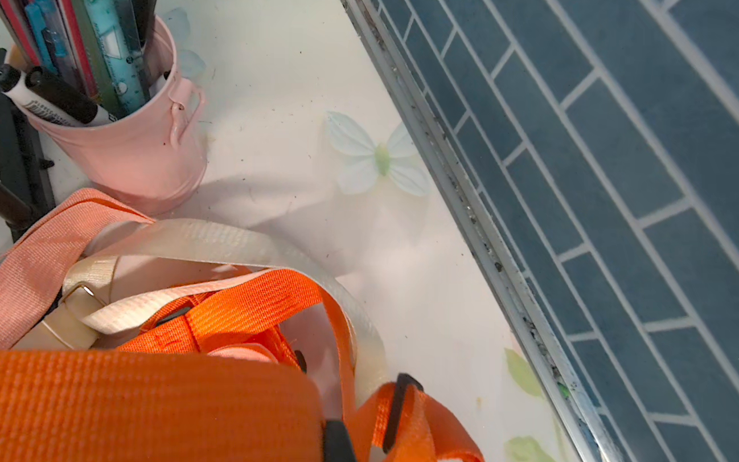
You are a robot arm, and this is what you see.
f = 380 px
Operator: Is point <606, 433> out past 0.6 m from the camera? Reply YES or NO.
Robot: NO
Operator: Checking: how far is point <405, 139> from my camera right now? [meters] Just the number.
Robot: 0.387
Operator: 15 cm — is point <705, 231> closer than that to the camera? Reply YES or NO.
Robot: NO
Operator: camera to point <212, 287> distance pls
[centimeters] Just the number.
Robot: 25.2
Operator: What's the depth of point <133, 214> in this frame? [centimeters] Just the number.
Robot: 24.9
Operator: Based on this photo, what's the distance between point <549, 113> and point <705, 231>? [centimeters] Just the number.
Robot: 12.4
